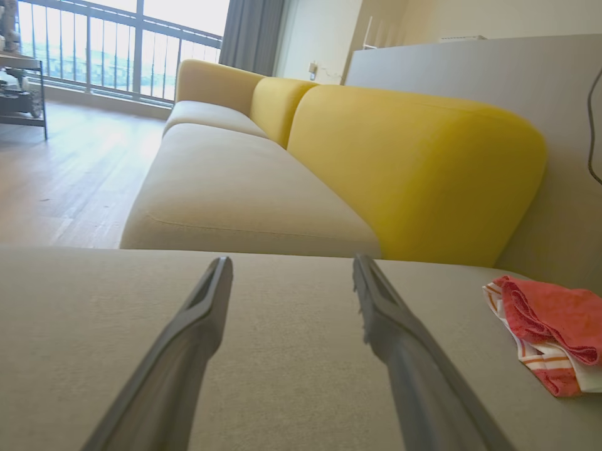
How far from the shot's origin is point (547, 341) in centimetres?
35.4

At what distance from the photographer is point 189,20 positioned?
331.1 cm

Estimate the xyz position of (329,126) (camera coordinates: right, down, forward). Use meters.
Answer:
(0.111, -0.383, 1.213)

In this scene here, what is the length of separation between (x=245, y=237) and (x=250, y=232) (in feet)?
0.047

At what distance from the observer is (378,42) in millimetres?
1778

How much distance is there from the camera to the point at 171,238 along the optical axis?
562mm

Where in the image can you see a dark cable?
[590, 159]

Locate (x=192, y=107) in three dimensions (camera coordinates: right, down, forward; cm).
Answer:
(-72.9, -79.8, 206.9)

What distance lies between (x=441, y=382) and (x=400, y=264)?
0.516m

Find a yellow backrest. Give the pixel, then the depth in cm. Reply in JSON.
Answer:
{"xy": [416, 170], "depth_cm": 73.6}

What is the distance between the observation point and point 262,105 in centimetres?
225.7

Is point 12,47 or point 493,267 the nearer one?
point 493,267

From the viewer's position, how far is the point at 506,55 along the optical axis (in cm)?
88.4

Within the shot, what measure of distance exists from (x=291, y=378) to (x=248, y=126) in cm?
182.4

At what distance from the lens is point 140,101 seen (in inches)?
135.38

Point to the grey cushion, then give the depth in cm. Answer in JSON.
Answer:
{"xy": [14, 325], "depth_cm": 23.6}

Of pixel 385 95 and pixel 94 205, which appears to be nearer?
pixel 385 95

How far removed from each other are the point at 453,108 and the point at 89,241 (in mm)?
1161

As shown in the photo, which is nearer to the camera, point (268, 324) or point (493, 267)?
point (268, 324)

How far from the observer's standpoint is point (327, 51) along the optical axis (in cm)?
209.0

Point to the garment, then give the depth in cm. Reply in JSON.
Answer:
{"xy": [579, 325], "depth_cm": 35.6}
